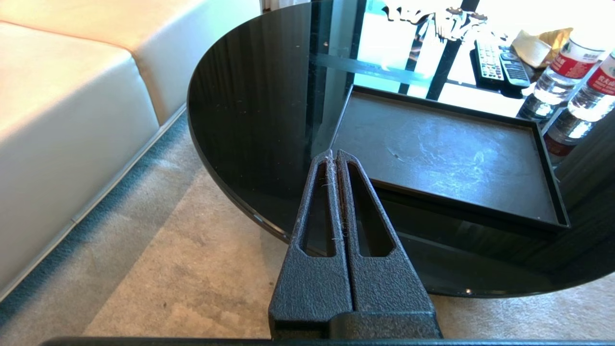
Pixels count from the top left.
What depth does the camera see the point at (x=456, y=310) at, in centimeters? Roughly 79.2 cm
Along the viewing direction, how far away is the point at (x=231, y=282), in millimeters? Roughly 823 mm
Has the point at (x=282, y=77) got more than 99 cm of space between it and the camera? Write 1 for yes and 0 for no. 0
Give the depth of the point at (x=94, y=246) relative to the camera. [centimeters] Roughly 88.5 cm
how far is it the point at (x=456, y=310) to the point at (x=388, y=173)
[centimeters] Roughly 51.7 cm
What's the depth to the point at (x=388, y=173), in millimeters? Roughly 496 mm
